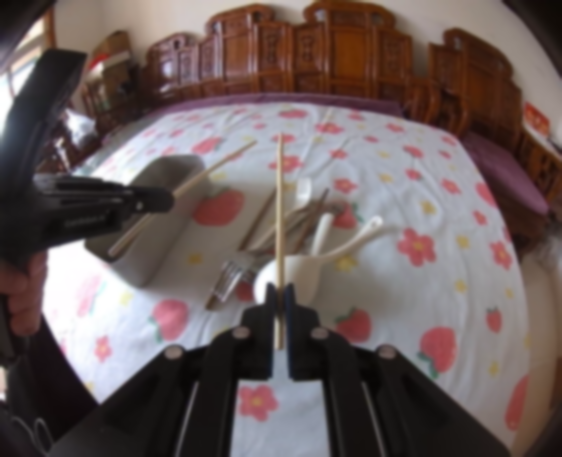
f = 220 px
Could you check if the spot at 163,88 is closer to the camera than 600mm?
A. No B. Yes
A
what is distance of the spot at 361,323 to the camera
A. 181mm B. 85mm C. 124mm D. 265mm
A
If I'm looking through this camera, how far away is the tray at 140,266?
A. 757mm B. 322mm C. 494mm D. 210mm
D
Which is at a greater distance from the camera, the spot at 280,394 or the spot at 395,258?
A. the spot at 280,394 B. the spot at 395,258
B
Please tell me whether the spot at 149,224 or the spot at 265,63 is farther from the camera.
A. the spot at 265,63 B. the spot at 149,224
A
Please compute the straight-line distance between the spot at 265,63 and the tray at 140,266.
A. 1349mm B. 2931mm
A
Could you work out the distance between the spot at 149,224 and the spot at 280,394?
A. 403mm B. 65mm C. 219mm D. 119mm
C
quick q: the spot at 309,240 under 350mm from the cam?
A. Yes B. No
A
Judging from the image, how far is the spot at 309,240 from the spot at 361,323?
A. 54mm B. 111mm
B
